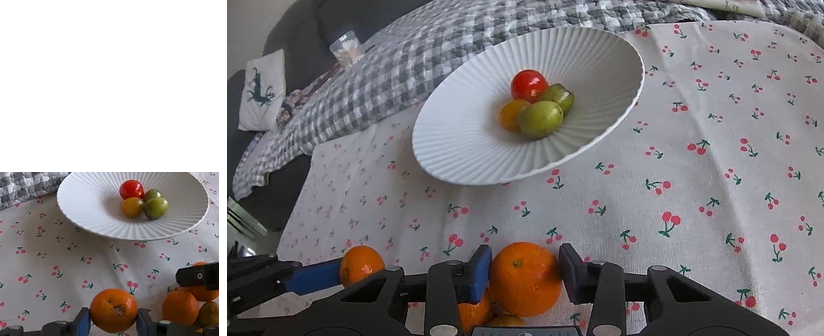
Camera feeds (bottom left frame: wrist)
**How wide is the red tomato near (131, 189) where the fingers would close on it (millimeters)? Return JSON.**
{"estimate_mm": 35}

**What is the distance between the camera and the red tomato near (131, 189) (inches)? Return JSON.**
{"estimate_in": 11.6}

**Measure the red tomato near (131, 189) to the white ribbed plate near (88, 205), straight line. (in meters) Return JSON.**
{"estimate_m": 0.065}

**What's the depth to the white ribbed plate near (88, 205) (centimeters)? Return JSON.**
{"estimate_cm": 29.2}

